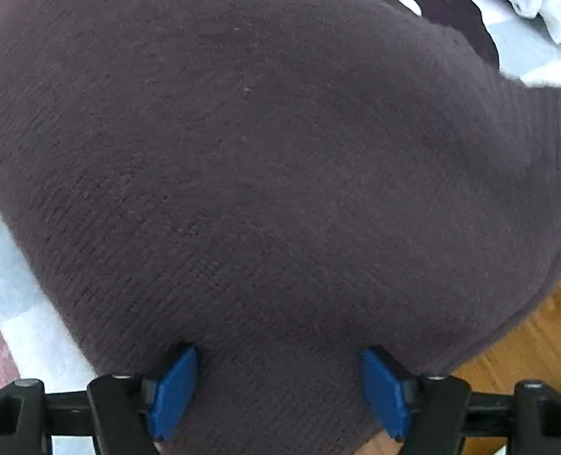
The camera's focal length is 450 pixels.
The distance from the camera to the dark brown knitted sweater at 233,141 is 16.1 centimeters.
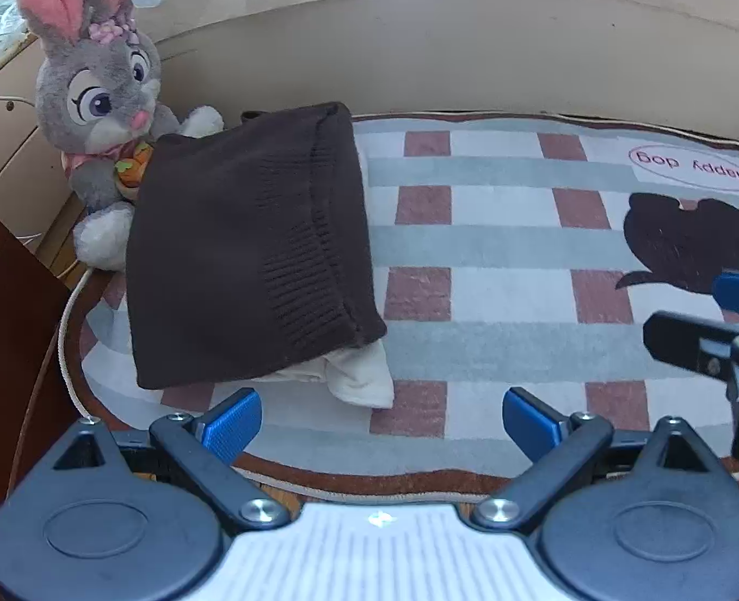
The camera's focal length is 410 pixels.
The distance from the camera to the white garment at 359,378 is 35.2 centimeters.
